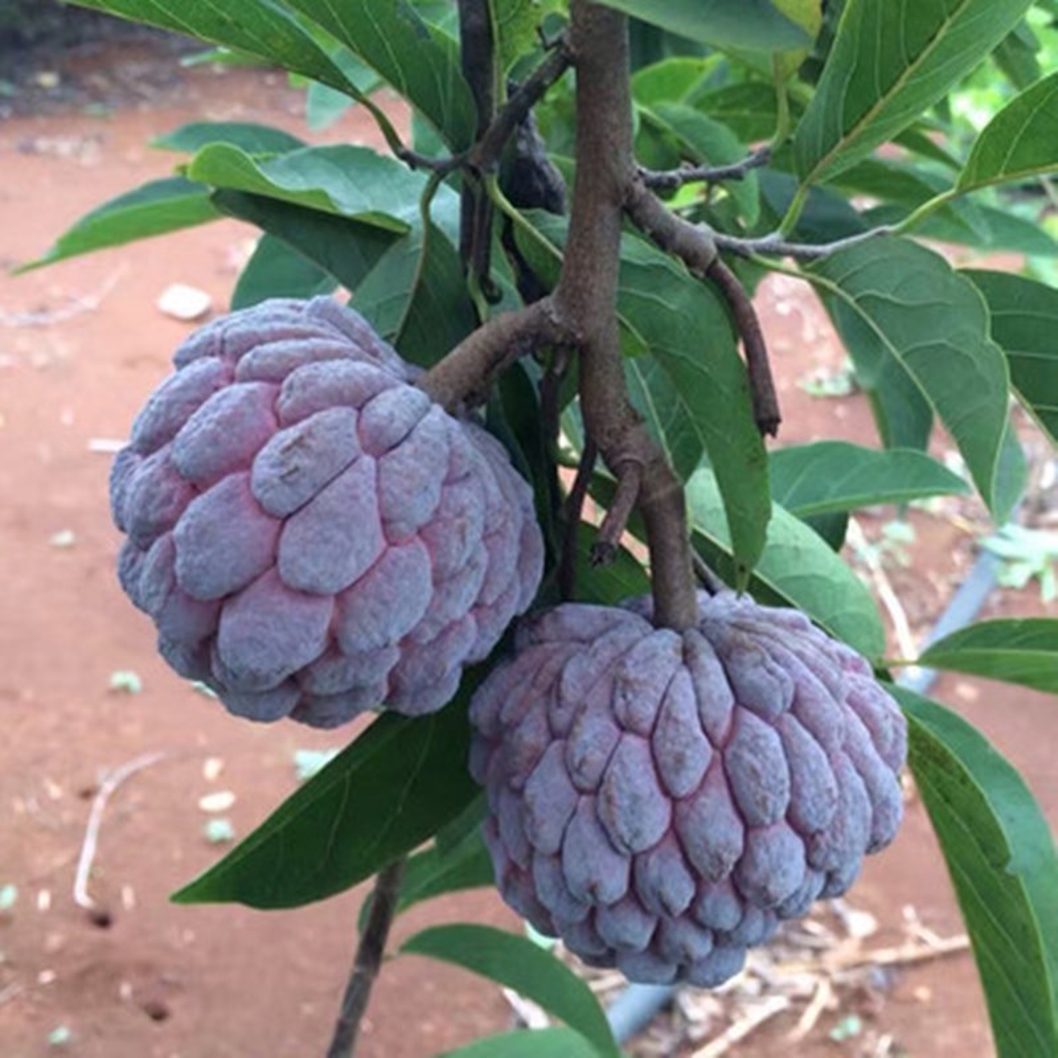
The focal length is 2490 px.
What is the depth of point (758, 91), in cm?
67.3
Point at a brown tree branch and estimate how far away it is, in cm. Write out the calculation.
Location: (725, 282)
Edge pixels: (640, 179), (780, 419)
Span in pixels = √((780 − 640)² + (419 − 179)²) = 278 px
Real span ≈ 5.0 cm
Depth = focal length × real span ÷ span in pixels = 2490 × 5.0 ÷ 278 = 44.8 cm
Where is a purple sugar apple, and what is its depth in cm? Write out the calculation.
Location: (681, 779)
Edge pixels: (491, 799), (903, 755)
Span in pixels = √((903 − 491)² + (799 − 755)²) = 414 px
Real span ≈ 7.3 cm
Depth = focal length × real span ÷ span in pixels = 2490 × 7.3 ÷ 414 = 43.9 cm
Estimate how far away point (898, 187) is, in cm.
62.7
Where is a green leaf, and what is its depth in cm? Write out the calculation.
Location: (352, 813)
Edge pixels: (175, 901), (482, 673)
Span in pixels = √((482 − 175)² + (901 − 673)²) = 382 px
Real span ≈ 7.8 cm
Depth = focal length × real span ÷ span in pixels = 2490 × 7.8 ÷ 382 = 50.8 cm
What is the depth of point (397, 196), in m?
0.510
